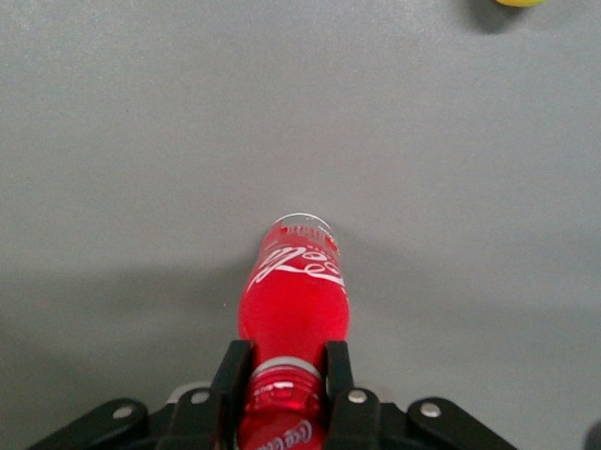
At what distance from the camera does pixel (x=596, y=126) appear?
approximately 27.7 cm
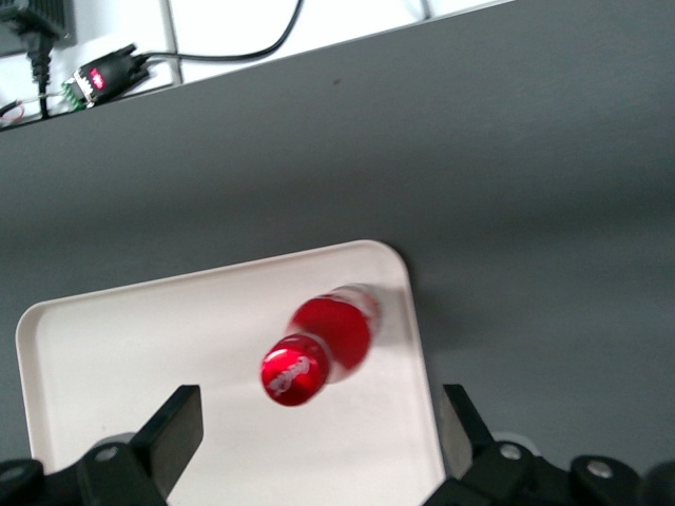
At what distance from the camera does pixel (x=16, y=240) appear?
approximately 39.7 cm
